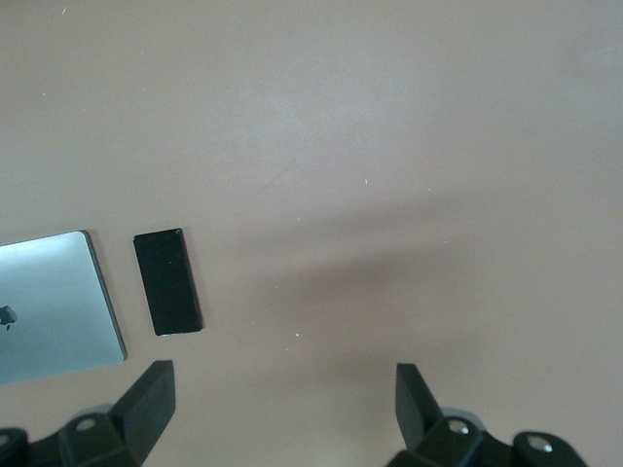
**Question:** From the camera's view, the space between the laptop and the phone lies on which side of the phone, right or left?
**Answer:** left

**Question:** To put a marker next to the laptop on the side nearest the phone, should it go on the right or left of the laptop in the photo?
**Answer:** right

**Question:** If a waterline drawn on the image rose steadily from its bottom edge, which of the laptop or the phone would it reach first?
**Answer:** the laptop

